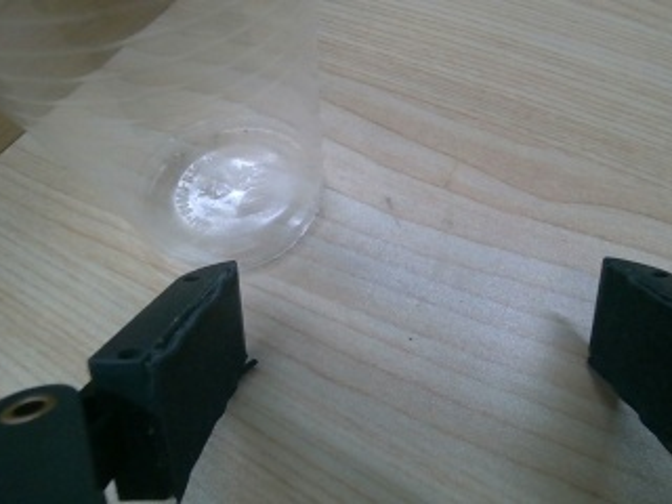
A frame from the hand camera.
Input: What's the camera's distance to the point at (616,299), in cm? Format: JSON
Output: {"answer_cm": 7.6}
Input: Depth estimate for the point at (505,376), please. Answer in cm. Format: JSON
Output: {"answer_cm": 9.7}
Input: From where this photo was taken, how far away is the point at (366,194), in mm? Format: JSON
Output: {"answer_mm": 123}
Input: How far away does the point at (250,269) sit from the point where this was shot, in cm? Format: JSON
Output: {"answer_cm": 11.5}
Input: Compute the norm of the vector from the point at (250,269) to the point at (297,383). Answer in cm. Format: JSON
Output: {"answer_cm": 3.1}
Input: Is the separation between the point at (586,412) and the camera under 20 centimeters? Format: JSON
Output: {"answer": true}
